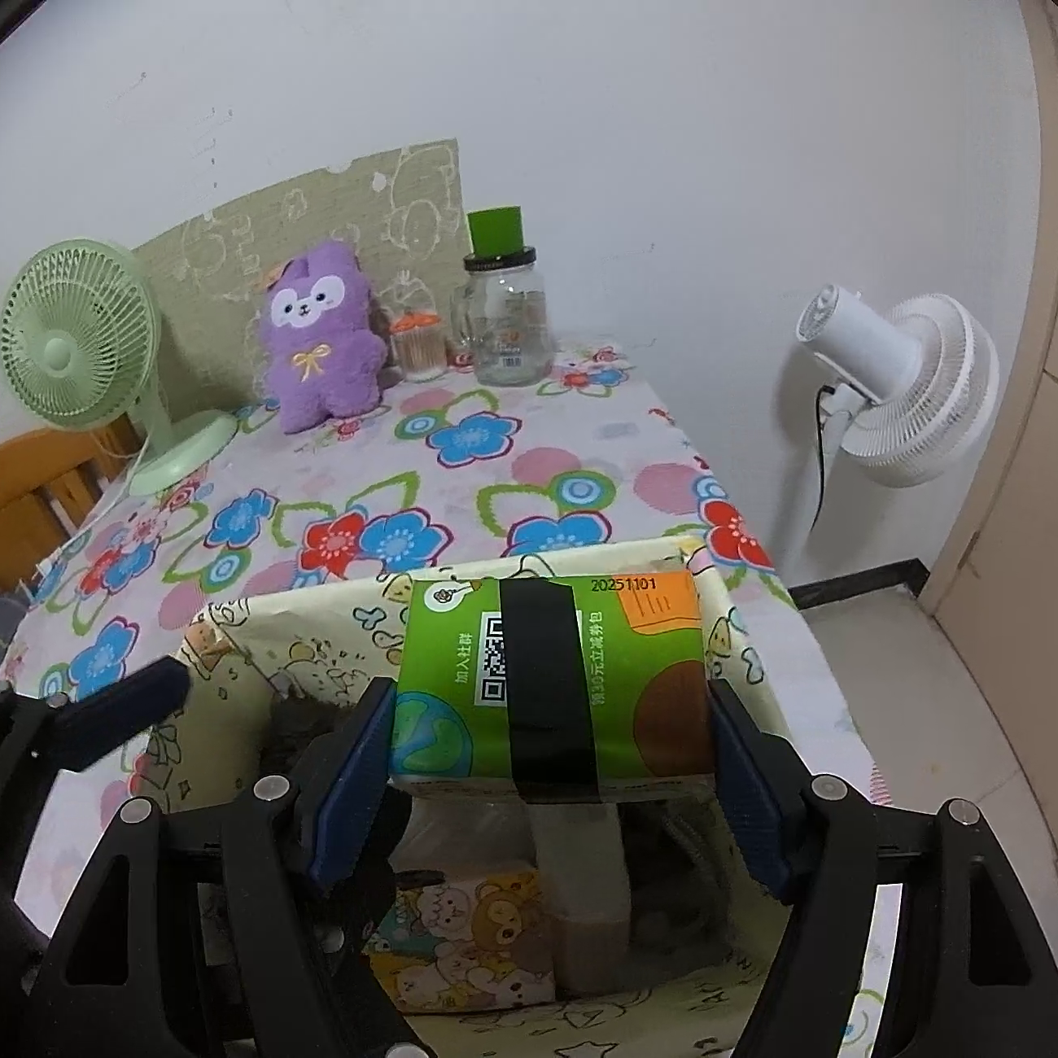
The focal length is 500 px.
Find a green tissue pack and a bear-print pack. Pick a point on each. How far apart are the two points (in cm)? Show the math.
Green tissue pack: pixel (553, 676), depth ≈ 10.7 cm
Bear-print pack: pixel (464, 937), depth ≈ 11.4 cm
Offset in the image plane ≈ 8.8 cm
Depth offset = 11.4 - 10.7 = 0.7 cm
Straight-line distance = √(offset in the image plane² + depth offset²) = √(8.8² + 0.7²) = 8.8 cm
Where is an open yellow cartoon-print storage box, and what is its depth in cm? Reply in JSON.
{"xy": [293, 644], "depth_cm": 17.4}
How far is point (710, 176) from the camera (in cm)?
47.2
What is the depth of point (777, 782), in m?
0.074
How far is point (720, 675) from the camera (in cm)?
13.9
